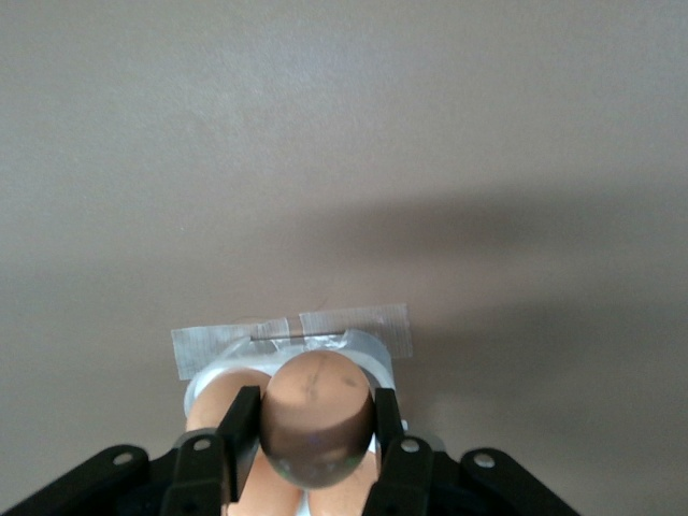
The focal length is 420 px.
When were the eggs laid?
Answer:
I can't tell from the photo when they were laid.
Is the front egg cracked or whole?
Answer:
It looks whole
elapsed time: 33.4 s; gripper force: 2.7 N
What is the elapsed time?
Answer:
33.4 s
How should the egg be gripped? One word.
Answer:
Gently
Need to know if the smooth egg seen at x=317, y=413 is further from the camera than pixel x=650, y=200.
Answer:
No.
